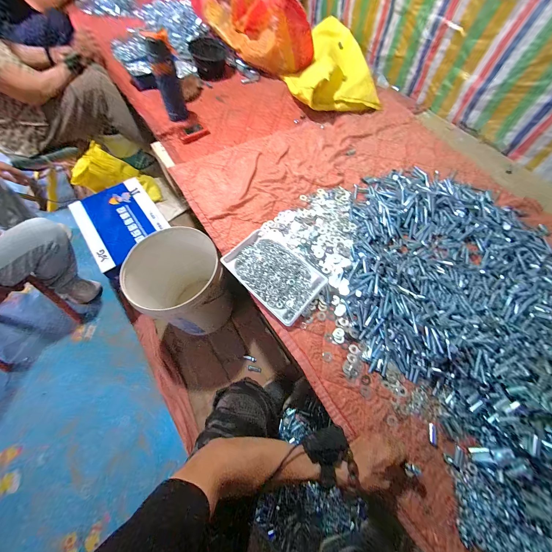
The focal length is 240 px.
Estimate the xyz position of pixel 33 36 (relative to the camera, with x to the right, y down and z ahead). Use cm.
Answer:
(-124.9, -123.2, 123.0)

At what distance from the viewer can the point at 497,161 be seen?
2.551 ft

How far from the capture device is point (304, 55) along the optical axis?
92.1cm

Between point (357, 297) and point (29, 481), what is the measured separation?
112.8cm

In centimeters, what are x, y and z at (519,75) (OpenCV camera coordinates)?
(66.2, -54.5, 65.1)

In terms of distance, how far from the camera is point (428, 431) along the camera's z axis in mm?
470

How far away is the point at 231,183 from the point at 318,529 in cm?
104.9

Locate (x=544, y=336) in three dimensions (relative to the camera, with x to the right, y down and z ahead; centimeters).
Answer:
(55.7, 12.7, 49.7)

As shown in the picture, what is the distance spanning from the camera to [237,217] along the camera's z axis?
701 millimetres

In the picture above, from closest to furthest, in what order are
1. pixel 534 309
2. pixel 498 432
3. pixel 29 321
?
pixel 498 432, pixel 534 309, pixel 29 321

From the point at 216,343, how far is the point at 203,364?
0.091 m

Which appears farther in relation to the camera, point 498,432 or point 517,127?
point 517,127

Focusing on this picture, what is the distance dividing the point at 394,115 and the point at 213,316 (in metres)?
1.053

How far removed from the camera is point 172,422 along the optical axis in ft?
2.741

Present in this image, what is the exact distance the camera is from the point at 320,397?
1.651 ft

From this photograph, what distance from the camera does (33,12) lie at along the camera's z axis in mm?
1188

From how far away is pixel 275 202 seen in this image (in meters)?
0.724

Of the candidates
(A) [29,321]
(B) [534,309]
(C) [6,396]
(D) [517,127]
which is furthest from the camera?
(A) [29,321]

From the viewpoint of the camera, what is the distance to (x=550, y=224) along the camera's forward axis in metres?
0.662

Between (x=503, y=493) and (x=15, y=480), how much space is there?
1.261 metres

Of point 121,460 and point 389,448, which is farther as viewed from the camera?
point 121,460

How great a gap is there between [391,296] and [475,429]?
0.963 feet
